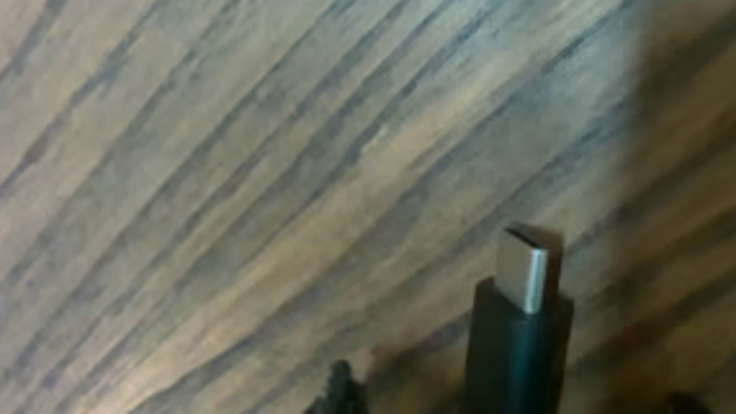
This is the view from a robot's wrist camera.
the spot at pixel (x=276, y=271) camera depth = 11.0 centimetres.
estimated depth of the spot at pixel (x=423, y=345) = 10.5 centimetres.
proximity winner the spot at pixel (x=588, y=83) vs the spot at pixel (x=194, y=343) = The spot at pixel (x=588, y=83).
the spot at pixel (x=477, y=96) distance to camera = 9.5 centimetres.
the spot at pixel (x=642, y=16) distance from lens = 8.6 centimetres.
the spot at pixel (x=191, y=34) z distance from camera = 10.6 centimetres.
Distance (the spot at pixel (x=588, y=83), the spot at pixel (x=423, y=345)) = 3.8 centimetres.
